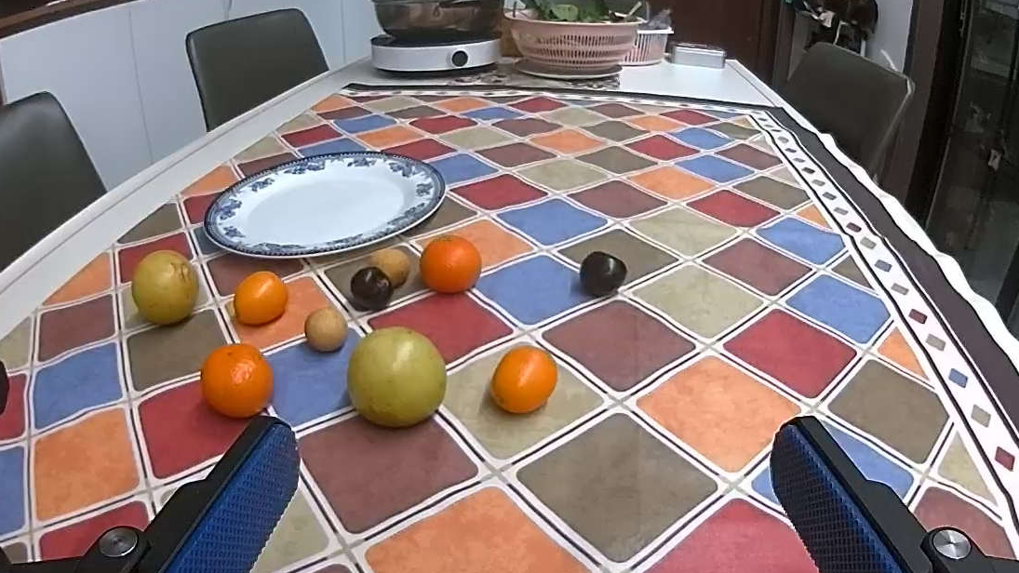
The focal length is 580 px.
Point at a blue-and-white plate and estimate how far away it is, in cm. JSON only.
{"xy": [353, 199], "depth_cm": 49.6}
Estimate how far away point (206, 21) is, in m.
1.249
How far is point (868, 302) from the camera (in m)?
0.367
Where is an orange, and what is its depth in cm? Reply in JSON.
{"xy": [234, 375], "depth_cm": 24.9}
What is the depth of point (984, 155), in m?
1.409
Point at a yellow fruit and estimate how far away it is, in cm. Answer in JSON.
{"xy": [322, 329], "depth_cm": 30.3}
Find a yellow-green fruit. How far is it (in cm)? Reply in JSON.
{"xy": [395, 375], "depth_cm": 25.0}
